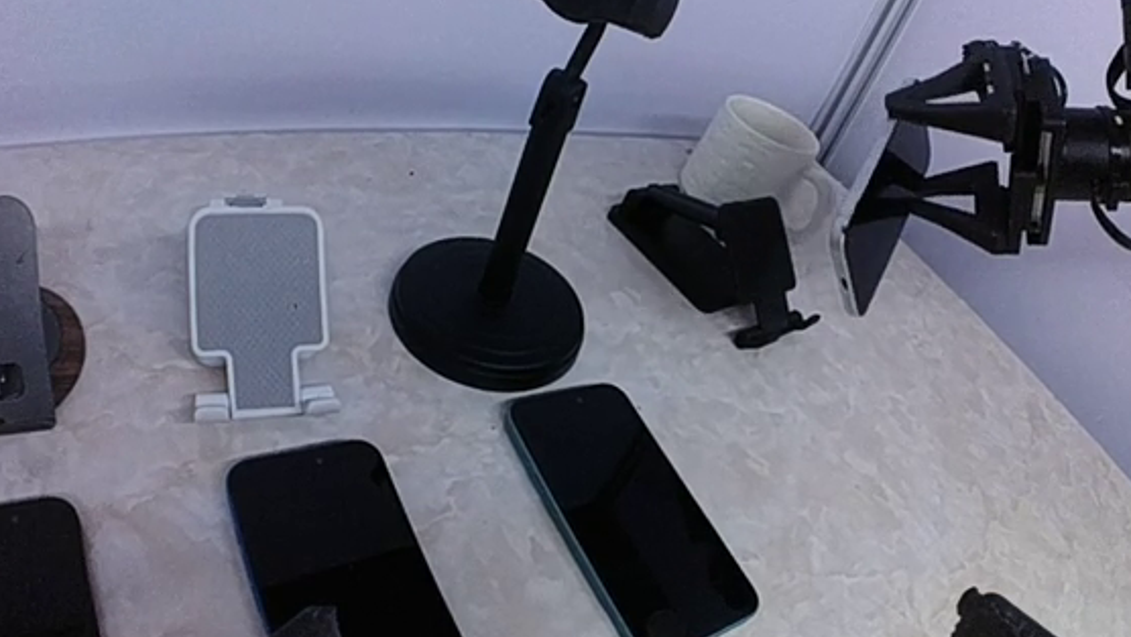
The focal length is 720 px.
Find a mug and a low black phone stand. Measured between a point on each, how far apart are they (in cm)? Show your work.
Mug: at (755, 151), depth ~ 55.6 cm
Low black phone stand: at (678, 226), depth ~ 53.8 cm
Difference in the image plane ~ 8.8 cm
Depth difference = 55.6 - 53.8 = 1.8 cm
Straight-line distance = sqrt(difference in the image plane**2 + depth difference**2) = sqrt(8.8**2 + 1.8**2) = 9.0 cm
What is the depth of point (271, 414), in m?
0.291
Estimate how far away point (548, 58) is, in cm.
58.6
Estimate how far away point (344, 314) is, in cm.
36.3
